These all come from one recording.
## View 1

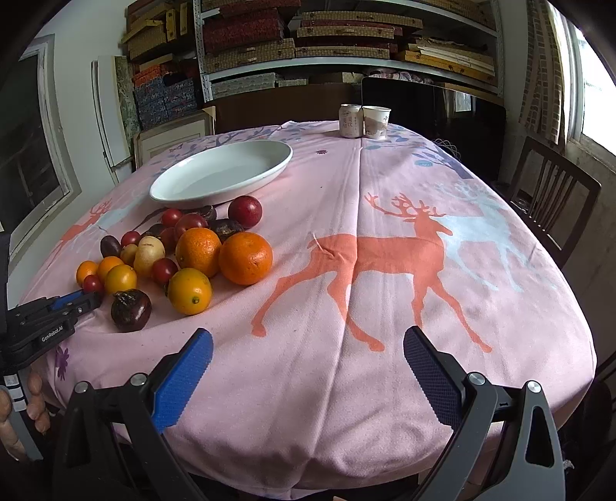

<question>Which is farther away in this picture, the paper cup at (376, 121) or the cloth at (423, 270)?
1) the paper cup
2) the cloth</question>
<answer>1</answer>
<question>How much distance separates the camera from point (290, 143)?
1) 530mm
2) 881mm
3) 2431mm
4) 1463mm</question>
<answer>1</answer>
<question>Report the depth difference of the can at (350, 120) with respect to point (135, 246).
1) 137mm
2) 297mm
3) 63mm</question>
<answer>2</answer>
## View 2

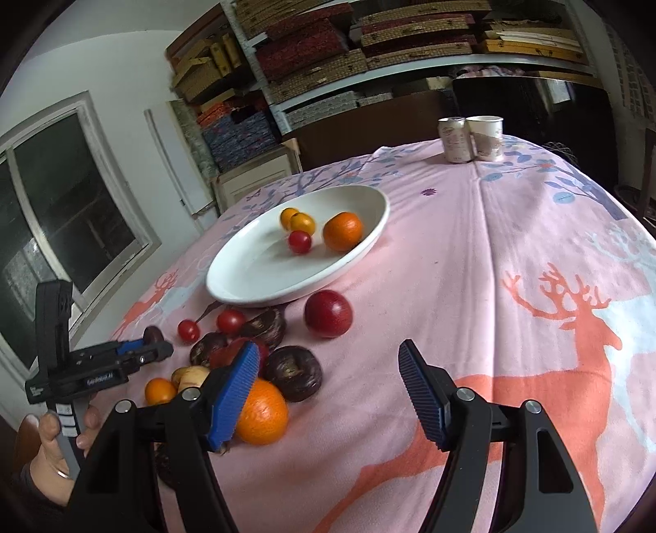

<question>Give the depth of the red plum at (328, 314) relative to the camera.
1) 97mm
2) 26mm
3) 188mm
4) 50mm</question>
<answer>3</answer>
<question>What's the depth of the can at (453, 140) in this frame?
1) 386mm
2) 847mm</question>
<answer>1</answer>
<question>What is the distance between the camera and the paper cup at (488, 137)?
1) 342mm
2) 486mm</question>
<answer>1</answer>
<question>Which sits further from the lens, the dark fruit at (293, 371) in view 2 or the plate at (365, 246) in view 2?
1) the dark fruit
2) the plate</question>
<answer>2</answer>
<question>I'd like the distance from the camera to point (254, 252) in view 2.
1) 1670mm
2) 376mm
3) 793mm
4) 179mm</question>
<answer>2</answer>
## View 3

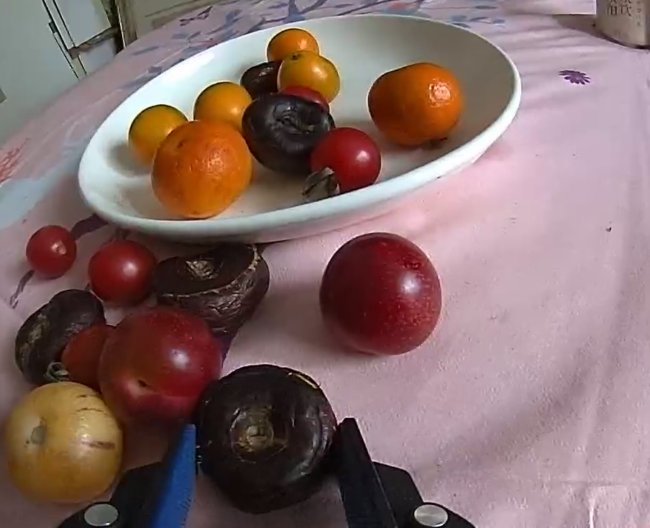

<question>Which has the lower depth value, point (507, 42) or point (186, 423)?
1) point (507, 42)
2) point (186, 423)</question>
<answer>2</answer>
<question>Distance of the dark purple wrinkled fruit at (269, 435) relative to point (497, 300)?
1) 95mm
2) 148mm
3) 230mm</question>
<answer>1</answer>
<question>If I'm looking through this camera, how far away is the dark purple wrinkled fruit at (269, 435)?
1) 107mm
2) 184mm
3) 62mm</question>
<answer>1</answer>
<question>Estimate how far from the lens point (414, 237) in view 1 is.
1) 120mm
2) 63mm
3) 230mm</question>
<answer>3</answer>
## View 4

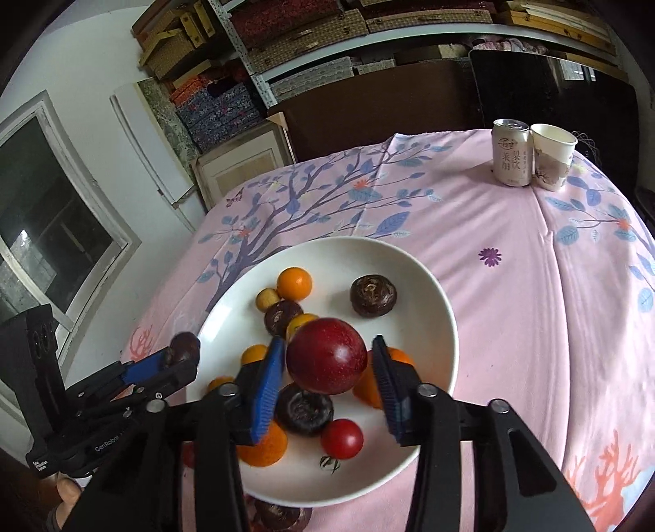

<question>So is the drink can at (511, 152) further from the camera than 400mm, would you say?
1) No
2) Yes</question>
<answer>1</answer>
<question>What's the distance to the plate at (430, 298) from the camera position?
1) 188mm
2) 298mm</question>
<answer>1</answer>
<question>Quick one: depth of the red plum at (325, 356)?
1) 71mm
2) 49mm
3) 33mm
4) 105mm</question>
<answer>4</answer>
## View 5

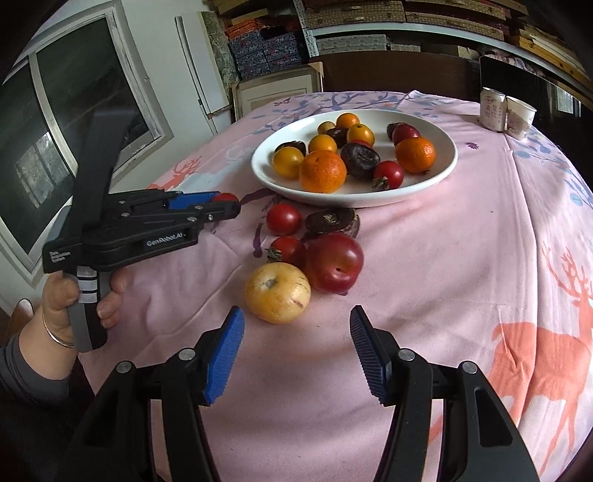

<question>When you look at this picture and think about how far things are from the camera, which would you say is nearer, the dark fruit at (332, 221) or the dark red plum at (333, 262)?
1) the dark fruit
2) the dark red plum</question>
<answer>2</answer>
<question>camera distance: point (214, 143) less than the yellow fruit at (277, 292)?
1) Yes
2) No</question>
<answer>2</answer>
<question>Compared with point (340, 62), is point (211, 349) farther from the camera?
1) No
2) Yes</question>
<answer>1</answer>
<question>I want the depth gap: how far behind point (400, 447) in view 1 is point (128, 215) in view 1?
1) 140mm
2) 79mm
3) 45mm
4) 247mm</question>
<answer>4</answer>
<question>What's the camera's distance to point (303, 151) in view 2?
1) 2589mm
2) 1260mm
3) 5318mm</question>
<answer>2</answer>
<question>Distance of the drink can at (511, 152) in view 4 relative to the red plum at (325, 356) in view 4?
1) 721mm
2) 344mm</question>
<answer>2</answer>
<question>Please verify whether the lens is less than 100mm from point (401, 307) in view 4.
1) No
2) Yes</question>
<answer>1</answer>
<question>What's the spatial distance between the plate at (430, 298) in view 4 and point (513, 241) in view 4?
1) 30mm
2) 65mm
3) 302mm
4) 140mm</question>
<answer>4</answer>
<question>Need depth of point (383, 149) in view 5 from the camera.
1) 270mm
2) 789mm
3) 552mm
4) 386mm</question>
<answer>1</answer>
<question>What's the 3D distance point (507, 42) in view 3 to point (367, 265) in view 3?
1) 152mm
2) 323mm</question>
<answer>2</answer>
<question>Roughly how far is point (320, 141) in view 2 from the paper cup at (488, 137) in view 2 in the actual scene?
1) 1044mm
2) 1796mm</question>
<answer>1</answer>
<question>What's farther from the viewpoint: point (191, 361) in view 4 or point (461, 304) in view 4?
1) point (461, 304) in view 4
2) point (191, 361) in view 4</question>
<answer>1</answer>
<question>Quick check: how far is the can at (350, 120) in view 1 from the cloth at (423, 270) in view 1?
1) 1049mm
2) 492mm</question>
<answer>2</answer>
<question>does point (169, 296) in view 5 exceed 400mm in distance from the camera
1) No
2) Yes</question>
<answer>1</answer>
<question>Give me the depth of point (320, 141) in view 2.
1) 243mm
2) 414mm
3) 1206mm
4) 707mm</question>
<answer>3</answer>
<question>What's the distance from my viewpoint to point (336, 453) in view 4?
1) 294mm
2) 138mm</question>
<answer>2</answer>
